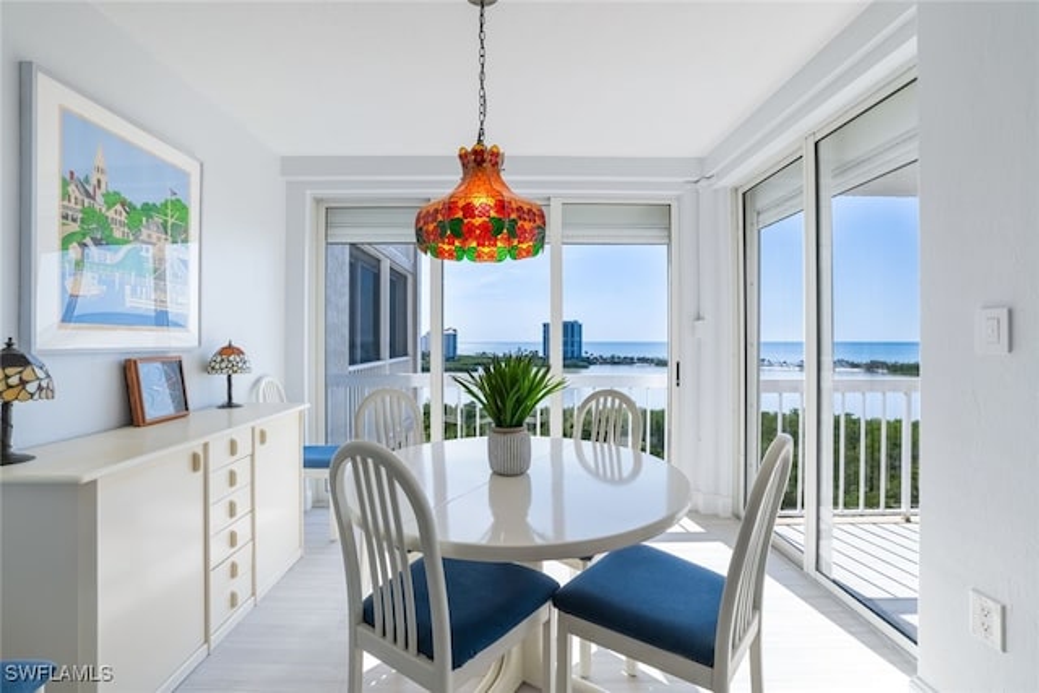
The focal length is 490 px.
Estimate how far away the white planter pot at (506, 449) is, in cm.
172.0
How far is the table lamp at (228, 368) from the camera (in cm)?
260.0
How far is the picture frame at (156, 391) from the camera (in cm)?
218.2
